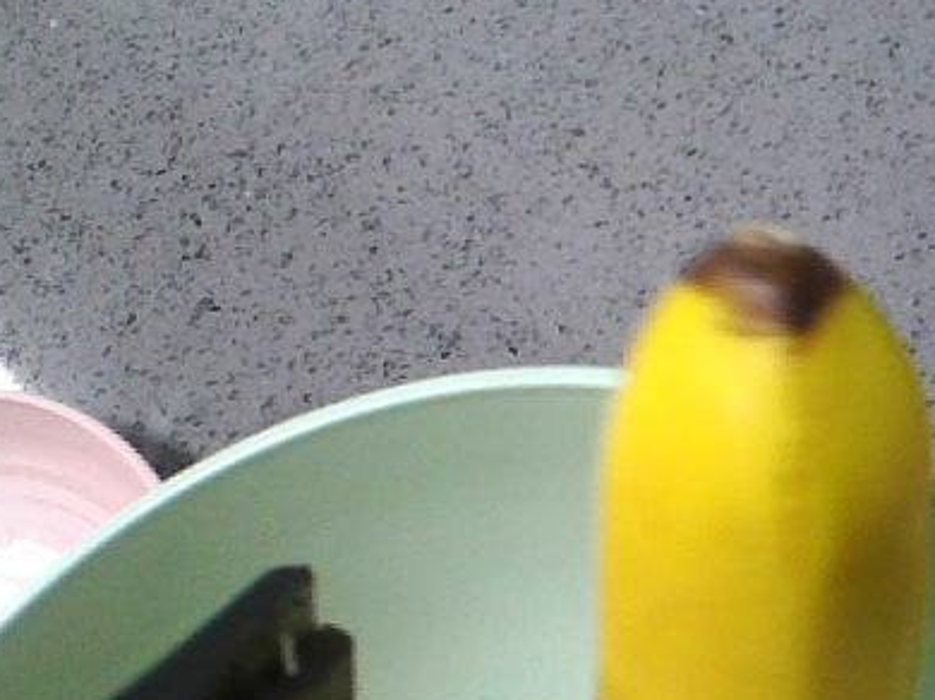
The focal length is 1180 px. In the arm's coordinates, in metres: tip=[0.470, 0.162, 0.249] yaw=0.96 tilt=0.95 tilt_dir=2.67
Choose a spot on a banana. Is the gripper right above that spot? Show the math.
Banana: pixel (770, 590)
Where the gripper would land: (662, 646)
Error right in the picture ≈ 0.012 m
Error up in the picture ≈ 0.002 m
Picture right, in the arm's axes = (cos(yaw), sin(yaw)) = (cos(0.96), sin(0.96)) = (0.574, 0.819)
Picture up, in the arm's axes = (-sin(yaw), cos(yaw)) = (-0.819, 0.574)
Move = error right · picture right + error up · picture up = 0.012 · (0.574, 0.819) + 0.002 · (-0.819, 0.574) = (0.005, 0.011) m
Goal = tip + move = (0.470, 0.162) + (0.005, 0.011) = (0.475, 0.173) m
Distance to move = √(0.005² + 0.011²) = 0.012 m
Lined up (within 0.02 m)? 0.012 < 0.02, so yes
